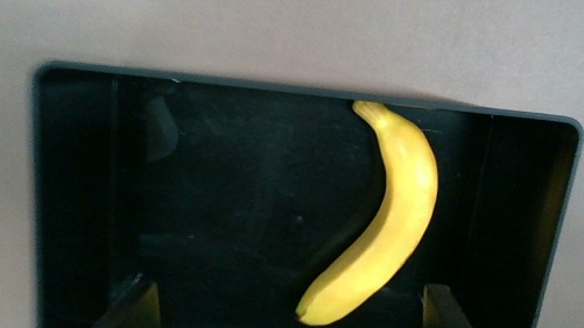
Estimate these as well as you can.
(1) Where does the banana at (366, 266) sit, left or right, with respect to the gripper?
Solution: Right!
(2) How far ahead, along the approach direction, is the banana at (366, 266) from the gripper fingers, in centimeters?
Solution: I'd say 17.7 centimeters.
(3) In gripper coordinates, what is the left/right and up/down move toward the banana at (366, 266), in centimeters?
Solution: Move 4.6 centimeters to the right and 5.1 centimeters down.
